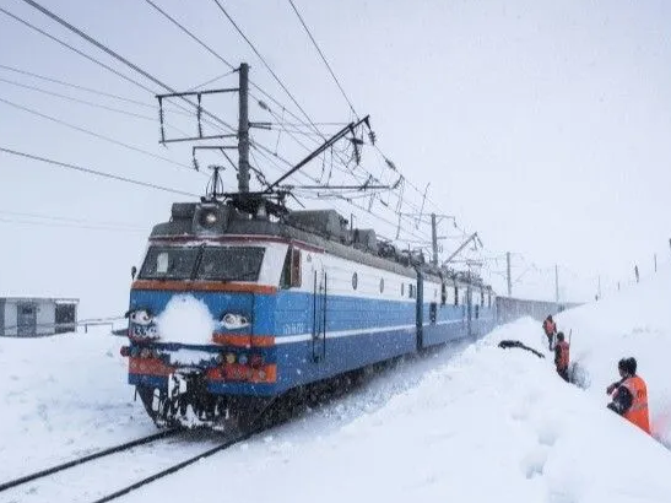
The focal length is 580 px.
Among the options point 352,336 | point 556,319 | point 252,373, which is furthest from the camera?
point 556,319

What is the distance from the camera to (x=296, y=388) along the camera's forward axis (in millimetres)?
9997

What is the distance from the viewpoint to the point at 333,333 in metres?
10.7

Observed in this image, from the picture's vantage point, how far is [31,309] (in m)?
24.8

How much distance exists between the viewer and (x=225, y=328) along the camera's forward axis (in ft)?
27.7

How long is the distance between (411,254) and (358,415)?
9.79 meters

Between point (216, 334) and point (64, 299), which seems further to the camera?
point (64, 299)

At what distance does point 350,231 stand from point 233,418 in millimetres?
6104

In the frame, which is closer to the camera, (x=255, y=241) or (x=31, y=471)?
(x=31, y=471)

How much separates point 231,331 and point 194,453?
1.70 m

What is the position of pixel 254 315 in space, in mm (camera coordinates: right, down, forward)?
(-1160, 926, 8380)

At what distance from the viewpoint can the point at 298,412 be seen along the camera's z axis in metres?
10.8

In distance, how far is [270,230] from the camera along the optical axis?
29.2ft

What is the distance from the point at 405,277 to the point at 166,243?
8.47 metres

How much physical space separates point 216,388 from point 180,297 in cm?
147

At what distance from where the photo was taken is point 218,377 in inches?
328

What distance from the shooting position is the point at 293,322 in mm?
9139

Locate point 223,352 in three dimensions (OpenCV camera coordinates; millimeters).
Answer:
(-1604, 1457, 8407)

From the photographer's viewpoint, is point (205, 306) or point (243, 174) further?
point (243, 174)

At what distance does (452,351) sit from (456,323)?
47.6 inches

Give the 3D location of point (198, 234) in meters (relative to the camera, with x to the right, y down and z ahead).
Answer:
(-2.15, -0.26, 9.18)

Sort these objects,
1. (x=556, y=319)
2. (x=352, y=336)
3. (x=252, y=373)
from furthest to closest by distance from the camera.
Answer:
1. (x=556, y=319)
2. (x=352, y=336)
3. (x=252, y=373)

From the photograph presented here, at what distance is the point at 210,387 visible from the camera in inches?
329
